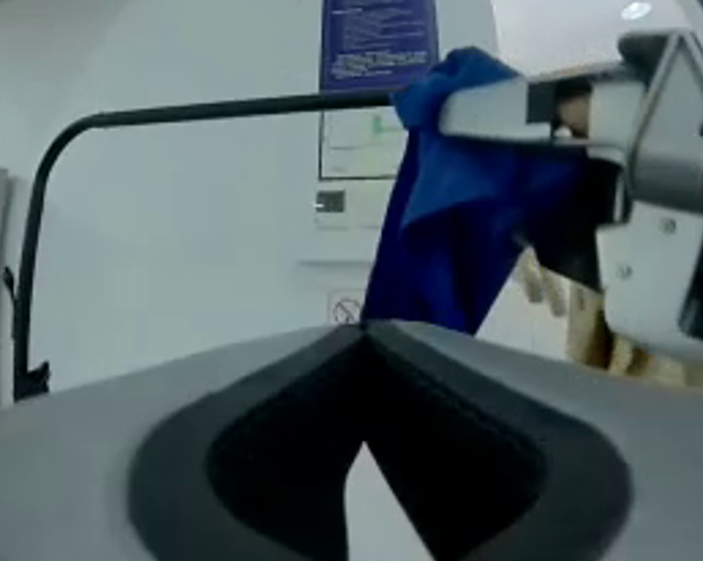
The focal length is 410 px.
**Determine the distance from the spot at (208, 77) to the spot at (701, 336). Report lengths in inches.**
45.2 inches.

**What is the distance between the spot at (331, 6) and the spot at (306, 270), measured point to point? Report lengths in inches.**
26.5 inches.

**Report the depth value at the spot at (145, 93). Report lengths in inches.**
40.9 inches.

**If you measured from the camera, would the spot at (273, 322) or the spot at (679, 284) be closer?**
The spot at (679, 284).

